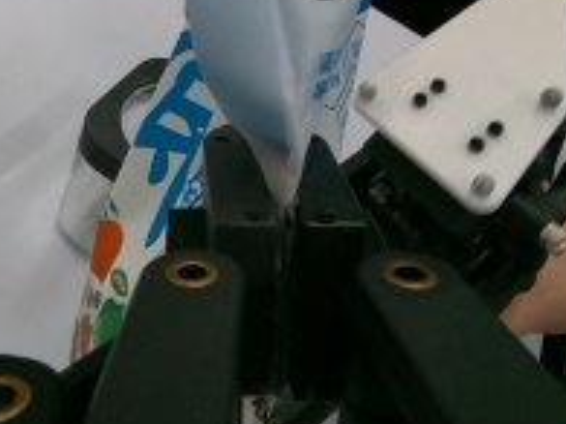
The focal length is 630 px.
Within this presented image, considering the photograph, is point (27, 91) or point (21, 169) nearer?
point (21, 169)

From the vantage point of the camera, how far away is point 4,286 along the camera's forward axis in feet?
0.933

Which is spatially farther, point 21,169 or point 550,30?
point 21,169

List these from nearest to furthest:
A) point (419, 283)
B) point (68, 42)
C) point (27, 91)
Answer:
point (419, 283) → point (27, 91) → point (68, 42)

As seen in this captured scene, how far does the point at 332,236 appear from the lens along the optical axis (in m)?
0.084

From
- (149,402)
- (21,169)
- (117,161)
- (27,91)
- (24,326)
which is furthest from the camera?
(27,91)

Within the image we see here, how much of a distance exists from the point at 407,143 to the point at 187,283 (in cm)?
12.8

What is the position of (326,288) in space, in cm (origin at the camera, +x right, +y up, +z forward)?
(0.5, -1.0, 8.6)

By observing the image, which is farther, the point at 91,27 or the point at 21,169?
the point at 91,27

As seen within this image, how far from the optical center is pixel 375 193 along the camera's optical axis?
0.234m

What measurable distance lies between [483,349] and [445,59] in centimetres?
14.8

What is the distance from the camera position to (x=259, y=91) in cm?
9.0

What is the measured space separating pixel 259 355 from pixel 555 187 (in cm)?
13.9

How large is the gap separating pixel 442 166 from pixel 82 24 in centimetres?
30.4

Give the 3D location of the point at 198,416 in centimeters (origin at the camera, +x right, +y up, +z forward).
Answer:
(-0.7, -1.7, 5.5)

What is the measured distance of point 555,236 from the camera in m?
0.197

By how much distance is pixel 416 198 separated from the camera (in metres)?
0.201

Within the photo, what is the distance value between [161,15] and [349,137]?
0.531 ft

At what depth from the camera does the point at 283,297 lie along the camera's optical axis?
8.9 cm

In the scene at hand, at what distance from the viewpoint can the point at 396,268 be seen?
3.09 inches

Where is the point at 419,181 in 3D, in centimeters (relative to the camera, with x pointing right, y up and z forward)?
(4.0, 1.0, 19.7)

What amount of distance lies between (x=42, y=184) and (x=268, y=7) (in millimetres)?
271

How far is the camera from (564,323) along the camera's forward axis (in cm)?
28.6
